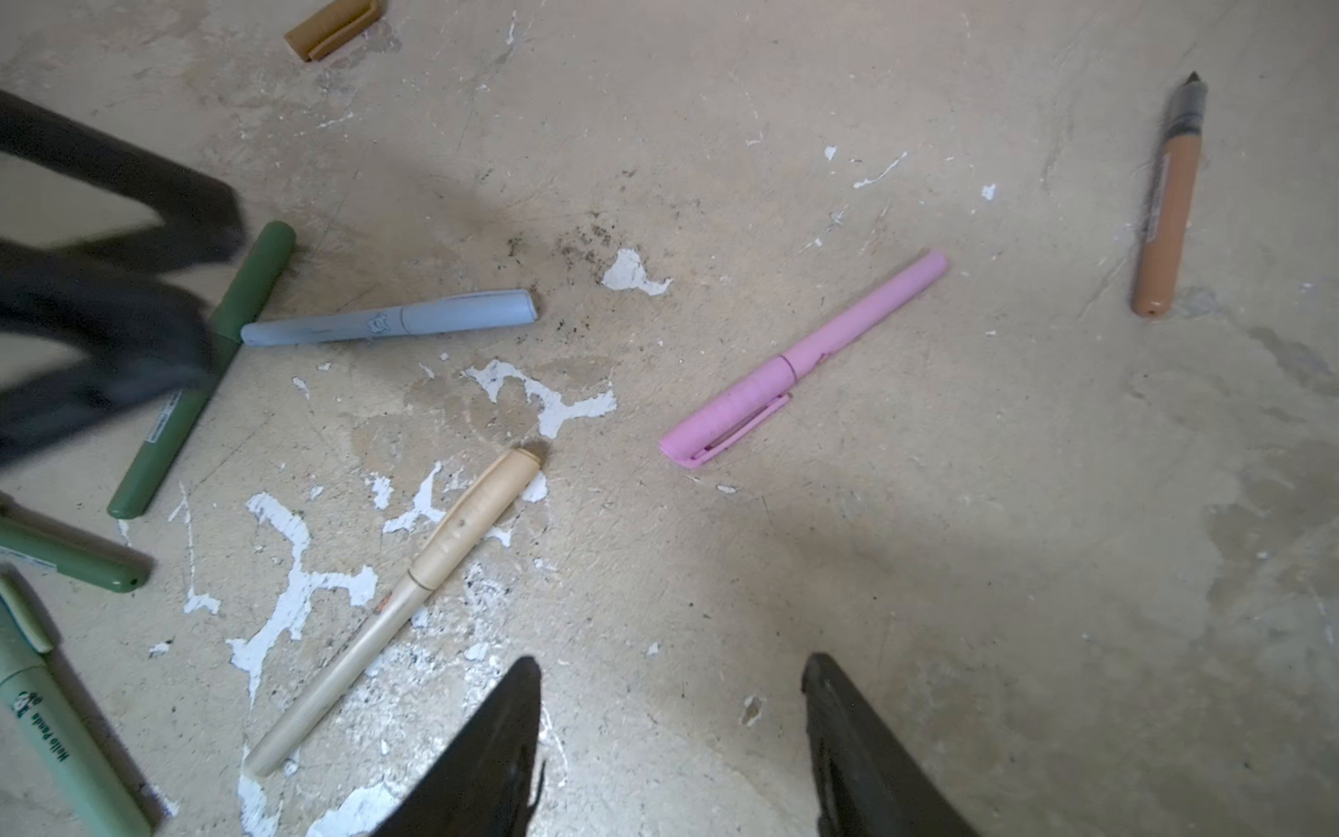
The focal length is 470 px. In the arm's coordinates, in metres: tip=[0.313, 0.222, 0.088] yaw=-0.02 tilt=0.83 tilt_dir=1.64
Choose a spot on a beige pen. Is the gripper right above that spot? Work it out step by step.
Beige pen: at (509, 475)
Going straight down, the gripper lands at: (684, 650)
Error right in the image ≈ -0.064 m
Error up in the image ≈ 0.058 m
Image right, in the arm's axes = (cos(yaw), sin(yaw)) = (cos(-0.02), sin(-0.02)) = (1.000, -0.020)
Image up, in the arm's axes = (-sin(yaw), cos(yaw)) = (0.020, 1.000)
Move = error right × image right + error up × image up = -0.064 × (1.000, -0.020) + 0.058 × (0.020, 1.000) = (-0.063, 0.059) m
Target = tip + move = (0.313, 0.222) + (-0.063, 0.059) = (0.250, 0.281) m
Length of the move = √((-0.063)² + 0.059²) = 0.086 m
Lined up (within 0.02 m)? 0.086 ≥ 0.02, so no
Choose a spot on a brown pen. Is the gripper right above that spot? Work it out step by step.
Brown pen: at (1169, 216)
Going straight down, the gripper lands at: (684, 650)
Error right in the image ≈ 0.199 m
Error up in the image ≈ 0.149 m
Image right, in the arm's axes = (cos(yaw), sin(yaw)) = (cos(-0.02), sin(-0.02)) = (1.000, -0.020)
Image up, in the arm's axes = (-sin(yaw), cos(yaw)) = (0.020, 1.000)
Move = error right × image right + error up × image up = 0.199 × (1.000, -0.020) + 0.149 × (0.020, 1.000) = (0.202, 0.145) m
Target = tip + move = (0.313, 0.222) + (0.202, 0.145) = (0.515, 0.367) m
Length of the move = √(0.202² + 0.145²) = 0.249 m
Lined up (within 0.02 m)? 0.249 ≥ 0.02, so no
